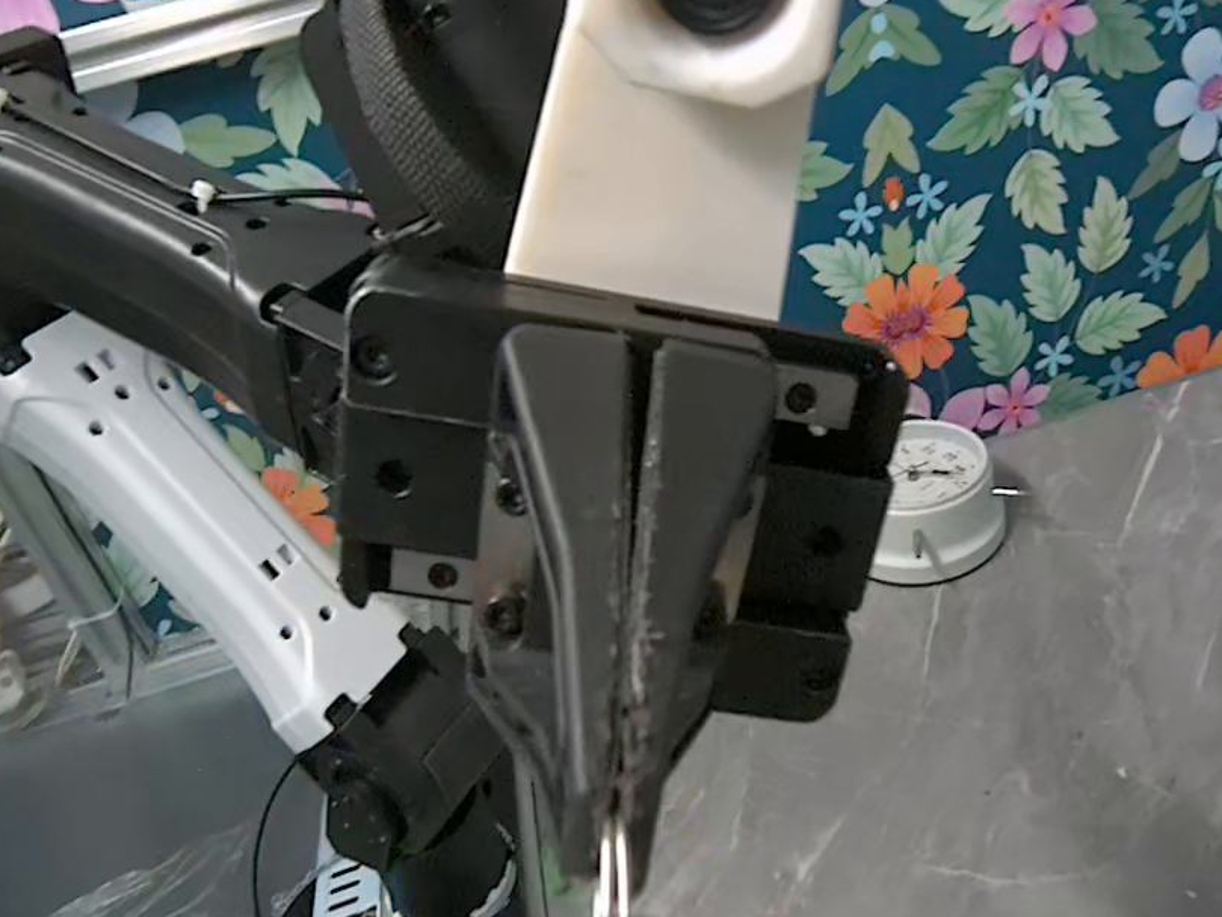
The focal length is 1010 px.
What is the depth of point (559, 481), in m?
0.145
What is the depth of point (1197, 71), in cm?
75.7
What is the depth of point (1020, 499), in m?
0.716
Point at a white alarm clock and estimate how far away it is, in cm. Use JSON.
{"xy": [946, 523], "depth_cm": 65.7}
